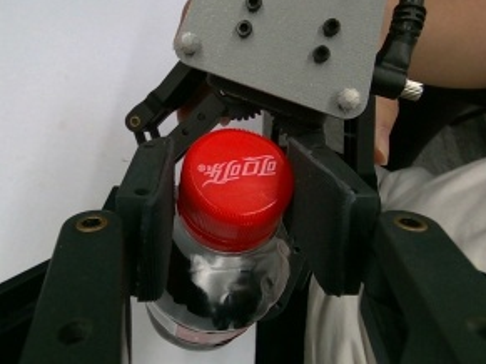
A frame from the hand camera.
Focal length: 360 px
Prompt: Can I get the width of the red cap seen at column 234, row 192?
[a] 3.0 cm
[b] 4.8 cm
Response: a

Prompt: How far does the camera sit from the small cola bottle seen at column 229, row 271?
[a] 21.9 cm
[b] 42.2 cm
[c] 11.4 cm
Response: c

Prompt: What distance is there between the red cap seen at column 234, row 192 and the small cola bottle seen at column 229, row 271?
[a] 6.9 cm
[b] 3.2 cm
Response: b

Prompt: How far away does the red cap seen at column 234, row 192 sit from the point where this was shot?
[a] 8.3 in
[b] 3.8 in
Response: b

